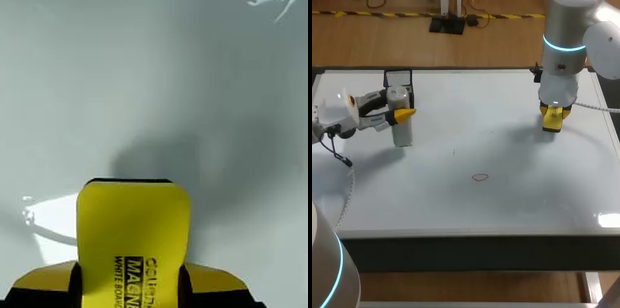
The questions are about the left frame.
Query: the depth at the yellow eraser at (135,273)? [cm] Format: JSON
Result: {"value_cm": 9.5}
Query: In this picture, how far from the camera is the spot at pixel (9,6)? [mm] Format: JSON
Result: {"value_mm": 148}
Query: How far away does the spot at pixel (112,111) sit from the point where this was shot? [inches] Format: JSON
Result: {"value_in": 6.1}
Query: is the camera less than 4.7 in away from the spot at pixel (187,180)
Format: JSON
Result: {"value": false}
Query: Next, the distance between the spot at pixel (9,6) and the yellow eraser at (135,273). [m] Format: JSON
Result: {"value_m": 0.194}
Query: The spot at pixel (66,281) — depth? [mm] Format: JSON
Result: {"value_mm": 79}
